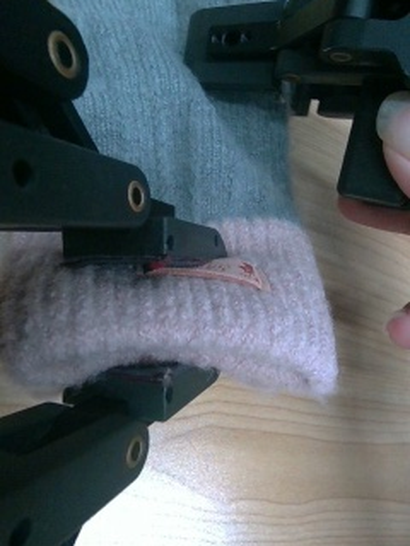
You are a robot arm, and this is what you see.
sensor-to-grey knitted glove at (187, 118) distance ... 0.119 m
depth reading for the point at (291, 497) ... 0.132 m
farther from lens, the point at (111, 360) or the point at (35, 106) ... the point at (111, 360)
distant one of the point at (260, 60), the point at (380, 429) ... the point at (380, 429)
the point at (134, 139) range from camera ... 0.110 m
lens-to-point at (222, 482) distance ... 0.121 m
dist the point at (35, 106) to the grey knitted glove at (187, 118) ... 0.067 m
